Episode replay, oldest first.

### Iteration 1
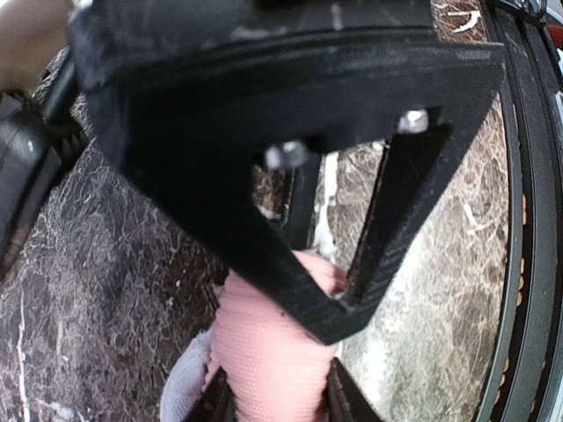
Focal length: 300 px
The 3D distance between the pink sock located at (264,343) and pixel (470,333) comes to 4.0 inches.

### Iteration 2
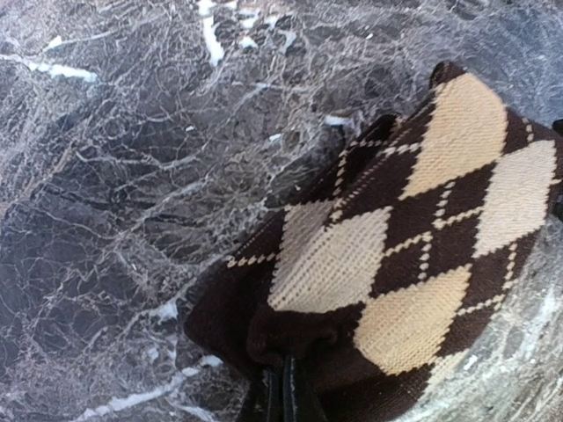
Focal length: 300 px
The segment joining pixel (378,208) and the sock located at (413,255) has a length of 0.7 inches.
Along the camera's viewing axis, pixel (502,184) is 3.1 inches out.
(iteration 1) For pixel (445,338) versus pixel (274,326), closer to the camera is pixel (274,326).
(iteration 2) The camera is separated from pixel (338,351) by 3.4 inches.
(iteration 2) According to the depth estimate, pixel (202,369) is 4.0 inches from the camera.
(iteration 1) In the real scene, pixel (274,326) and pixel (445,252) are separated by 3.7 inches, point to point.
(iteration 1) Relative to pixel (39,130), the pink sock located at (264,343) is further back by 1.0 inches.
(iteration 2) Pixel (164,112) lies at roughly 4.2 inches from the camera.
